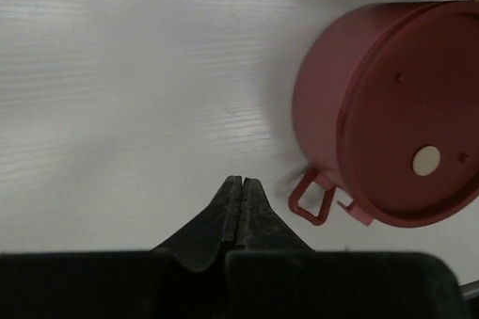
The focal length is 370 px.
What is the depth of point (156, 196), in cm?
25.2
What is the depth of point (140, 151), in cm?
23.9
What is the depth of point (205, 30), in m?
0.227
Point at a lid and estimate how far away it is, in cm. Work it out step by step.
Pixel: (434, 110)
Edges: (404, 226), (462, 2)
Apparent size = √((462 − 404)² + (226 − 2)²) = 231 px
Actual size ≈ 13.9 cm
Distance = focal length × actual size ÷ apparent size = 370 × 13.9 ÷ 231 = 22.3 cm
